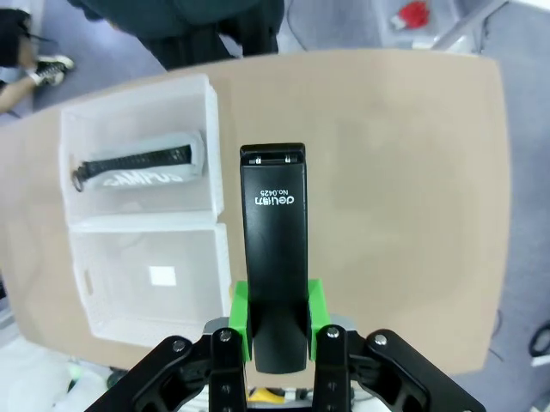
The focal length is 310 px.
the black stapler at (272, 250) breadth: 1.0 in
